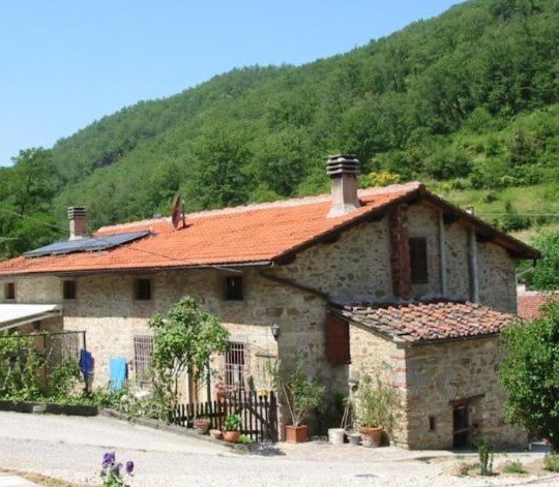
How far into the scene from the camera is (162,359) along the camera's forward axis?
16491 mm

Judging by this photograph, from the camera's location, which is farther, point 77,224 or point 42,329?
point 77,224

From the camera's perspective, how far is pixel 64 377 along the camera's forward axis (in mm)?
21022

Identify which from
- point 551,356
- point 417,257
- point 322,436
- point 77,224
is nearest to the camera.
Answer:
point 551,356

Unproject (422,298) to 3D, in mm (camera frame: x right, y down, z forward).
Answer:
(3818, 1461, 19705)

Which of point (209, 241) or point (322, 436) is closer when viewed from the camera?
point (322, 436)

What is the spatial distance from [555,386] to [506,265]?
9513mm

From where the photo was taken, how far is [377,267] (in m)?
18.7

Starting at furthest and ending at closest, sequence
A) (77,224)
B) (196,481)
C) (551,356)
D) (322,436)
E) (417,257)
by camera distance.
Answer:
1. (77,224)
2. (417,257)
3. (322,436)
4. (551,356)
5. (196,481)

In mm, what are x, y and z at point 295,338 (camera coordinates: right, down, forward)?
(364, 2175, 16786)

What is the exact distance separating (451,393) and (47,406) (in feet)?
32.5

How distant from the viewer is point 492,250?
22.4 meters

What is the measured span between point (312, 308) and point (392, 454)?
3.73m

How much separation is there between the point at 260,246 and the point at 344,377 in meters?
3.62

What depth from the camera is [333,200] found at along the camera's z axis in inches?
762

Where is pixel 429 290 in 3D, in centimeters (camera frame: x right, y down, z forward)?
(407, 127, 2013)

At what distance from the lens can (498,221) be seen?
63839mm

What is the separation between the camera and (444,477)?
12.8 meters

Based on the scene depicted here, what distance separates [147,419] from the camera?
56.0ft

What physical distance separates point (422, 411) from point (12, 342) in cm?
1166

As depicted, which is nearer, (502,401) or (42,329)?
(502,401)

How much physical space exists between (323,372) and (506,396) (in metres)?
4.62

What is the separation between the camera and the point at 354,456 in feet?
49.0
